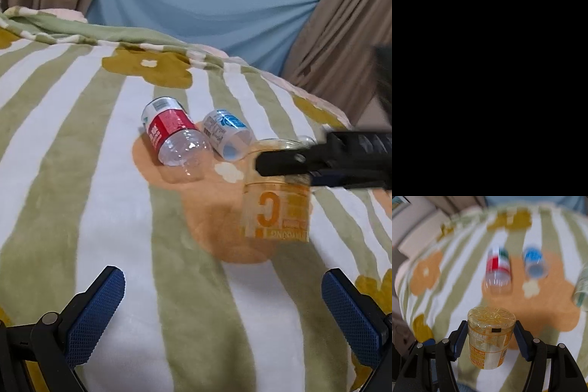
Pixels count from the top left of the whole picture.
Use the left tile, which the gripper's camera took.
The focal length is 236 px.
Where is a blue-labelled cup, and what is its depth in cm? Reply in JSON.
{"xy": [228, 133], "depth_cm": 33.5}
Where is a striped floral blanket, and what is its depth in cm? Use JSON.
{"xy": [71, 206], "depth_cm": 19.4}
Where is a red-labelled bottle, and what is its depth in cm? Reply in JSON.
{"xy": [174, 137], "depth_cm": 26.5}
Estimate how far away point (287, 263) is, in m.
0.263
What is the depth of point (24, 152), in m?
0.205
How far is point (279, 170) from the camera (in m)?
0.150
